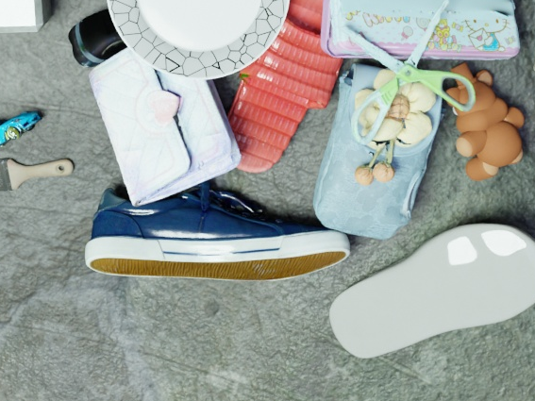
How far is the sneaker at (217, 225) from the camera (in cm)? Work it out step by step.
Edge pixels: (91, 229), (348, 240)
Real size parallel to the image plane ≈ 29.2 cm
Size in pixels = sqrt((348 - 91)^2 + (240 - 229)^2) = 257 px
Focal length ≈ 870 px
Depth = focal length * real size / size in pixels = 870 * 29.2 / 257 = 98.8 cm
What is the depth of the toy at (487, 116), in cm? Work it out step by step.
Edge pixels: (463, 62), (482, 180)
Real size parallel to the image plane ≈ 13.4 cm
Size in pixels = sqrt((482 - 463)^2 + (180 - 62)^2) = 120 px
Depth = focal length * real size / size in pixels = 870 * 13.4 / 120 = 97.2 cm
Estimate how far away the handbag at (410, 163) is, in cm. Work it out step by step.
Edge pixels: (380, 67), (330, 228)
Real size parallel to the image plane ≈ 18.3 cm
Size in pixels = sqrt((380 - 330)^2 + (228 - 67)^2) = 169 px
Depth = focal length * real size / size in pixels = 870 * 18.3 / 169 = 94.2 cm
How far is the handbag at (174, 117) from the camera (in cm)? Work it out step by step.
Edge pixels: (130, 49), (183, 191)
Real size parallel to the image plane ≈ 16.3 cm
Size in pixels = sqrt((183 - 130)^2 + (191 - 49)^2) = 152 px
Depth = focal length * real size / size in pixels = 870 * 16.3 / 152 = 93.3 cm
